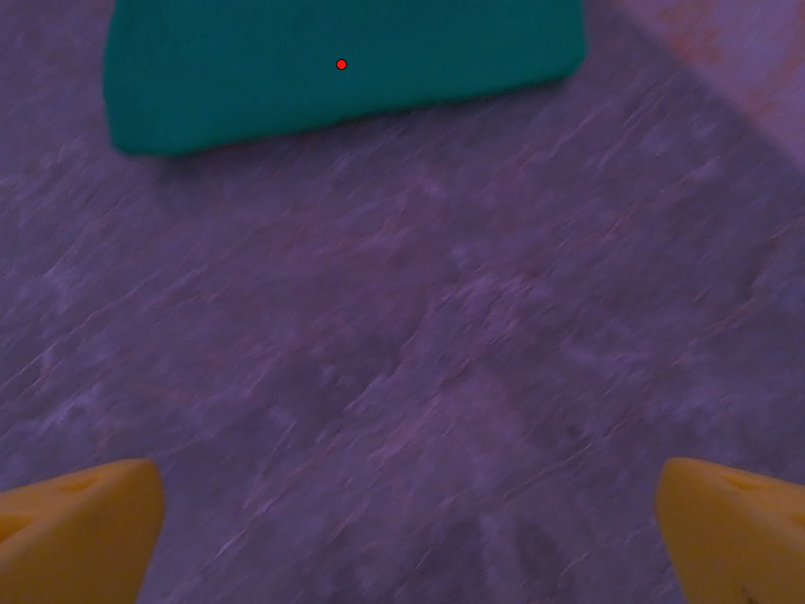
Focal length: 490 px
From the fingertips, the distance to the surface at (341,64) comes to 8.8 inches.
